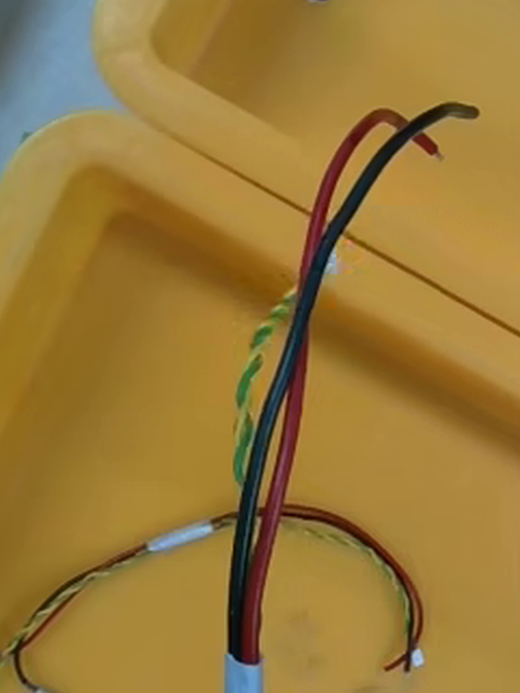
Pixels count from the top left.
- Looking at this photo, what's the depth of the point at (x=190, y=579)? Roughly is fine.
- 30 cm
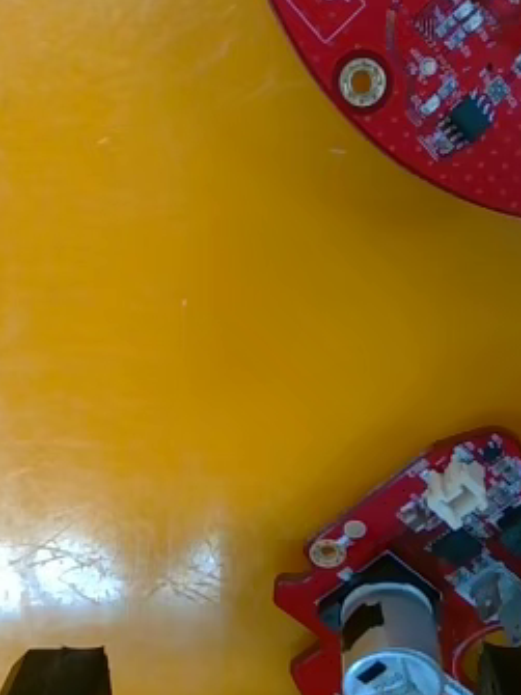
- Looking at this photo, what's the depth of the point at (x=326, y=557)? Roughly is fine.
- 14 cm
